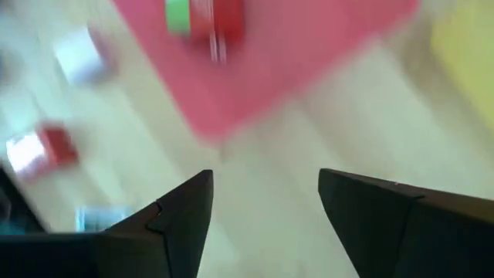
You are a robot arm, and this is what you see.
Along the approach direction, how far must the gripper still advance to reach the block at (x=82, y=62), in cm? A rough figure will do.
17
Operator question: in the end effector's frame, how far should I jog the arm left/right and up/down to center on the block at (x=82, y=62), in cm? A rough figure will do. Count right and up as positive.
[-18, 4]
